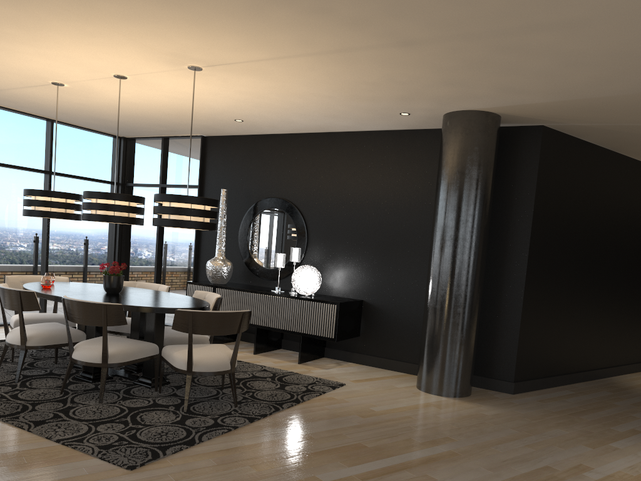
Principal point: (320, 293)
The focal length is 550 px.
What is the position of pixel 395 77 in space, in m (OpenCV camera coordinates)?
(0.59, -1.71, 4.38)

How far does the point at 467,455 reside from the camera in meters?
3.86

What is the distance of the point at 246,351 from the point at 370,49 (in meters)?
4.00

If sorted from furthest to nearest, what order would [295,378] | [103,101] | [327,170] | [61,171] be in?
1. [61,171]
2. [327,170]
3. [103,101]
4. [295,378]

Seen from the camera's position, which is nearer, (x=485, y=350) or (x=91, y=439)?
(x=91, y=439)

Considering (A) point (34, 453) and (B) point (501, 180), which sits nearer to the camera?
(A) point (34, 453)

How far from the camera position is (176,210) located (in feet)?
14.4

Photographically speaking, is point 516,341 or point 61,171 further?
point 61,171

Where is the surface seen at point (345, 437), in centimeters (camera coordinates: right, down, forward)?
(18, 105, 401)

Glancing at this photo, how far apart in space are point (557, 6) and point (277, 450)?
3.08 meters

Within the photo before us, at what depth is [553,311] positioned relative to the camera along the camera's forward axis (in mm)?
6024

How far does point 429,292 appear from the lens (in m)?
5.48

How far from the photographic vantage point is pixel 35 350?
5.85 meters

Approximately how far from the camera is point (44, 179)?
7397 millimetres

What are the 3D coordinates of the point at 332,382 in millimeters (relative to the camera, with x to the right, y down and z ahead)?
(122, 891, 5501)

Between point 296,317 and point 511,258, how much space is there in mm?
2404

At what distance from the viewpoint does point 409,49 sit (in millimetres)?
3749

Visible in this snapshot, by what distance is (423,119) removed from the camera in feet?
18.7

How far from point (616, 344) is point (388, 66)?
5007 mm

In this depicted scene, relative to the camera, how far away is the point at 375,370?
631 cm

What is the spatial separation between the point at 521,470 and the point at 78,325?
162 inches

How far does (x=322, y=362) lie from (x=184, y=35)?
3.84m

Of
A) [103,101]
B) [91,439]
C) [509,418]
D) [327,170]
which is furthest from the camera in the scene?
[327,170]
